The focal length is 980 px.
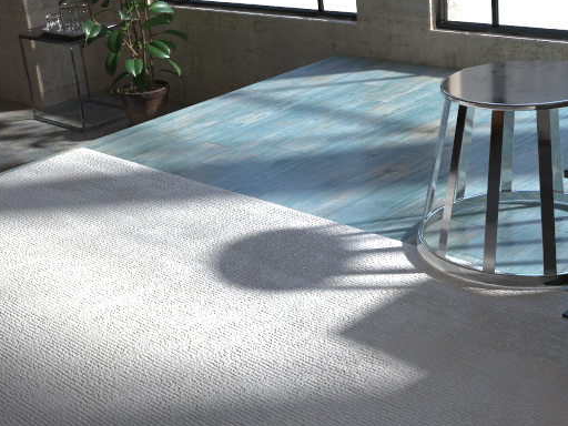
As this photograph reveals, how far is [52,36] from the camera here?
5955mm

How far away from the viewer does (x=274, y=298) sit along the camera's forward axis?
2.70m

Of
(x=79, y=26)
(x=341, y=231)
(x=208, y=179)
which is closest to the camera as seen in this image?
(x=341, y=231)

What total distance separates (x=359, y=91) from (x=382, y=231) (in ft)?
5.22

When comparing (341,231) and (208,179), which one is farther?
(208,179)

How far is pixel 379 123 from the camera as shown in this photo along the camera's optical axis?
4067 millimetres

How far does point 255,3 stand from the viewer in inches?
224

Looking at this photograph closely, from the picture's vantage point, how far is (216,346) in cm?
248

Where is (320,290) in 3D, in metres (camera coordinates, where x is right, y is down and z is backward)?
(0.10, 0.21, -2.73)

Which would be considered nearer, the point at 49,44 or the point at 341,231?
the point at 341,231

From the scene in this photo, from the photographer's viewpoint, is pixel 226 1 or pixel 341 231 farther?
pixel 226 1

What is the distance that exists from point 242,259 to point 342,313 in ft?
1.54

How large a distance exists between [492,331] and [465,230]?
2.03 ft

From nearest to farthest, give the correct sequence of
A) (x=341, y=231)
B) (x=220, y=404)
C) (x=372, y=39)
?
(x=220, y=404) < (x=341, y=231) < (x=372, y=39)

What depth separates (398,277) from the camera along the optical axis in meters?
2.76

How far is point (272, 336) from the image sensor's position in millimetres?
2509

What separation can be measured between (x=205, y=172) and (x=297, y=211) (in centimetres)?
59

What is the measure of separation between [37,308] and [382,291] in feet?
3.18

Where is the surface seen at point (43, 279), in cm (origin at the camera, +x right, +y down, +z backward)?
(-73, 20, -295)

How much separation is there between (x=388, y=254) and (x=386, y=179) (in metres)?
0.63

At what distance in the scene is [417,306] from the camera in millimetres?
2601

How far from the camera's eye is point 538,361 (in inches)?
90.9

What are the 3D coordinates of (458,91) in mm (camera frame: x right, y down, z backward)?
(470, -329, -2704)
